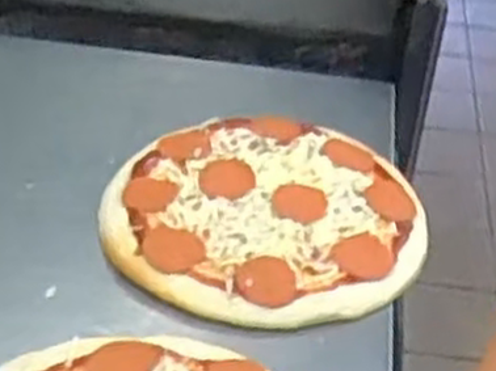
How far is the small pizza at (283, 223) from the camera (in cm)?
76.2
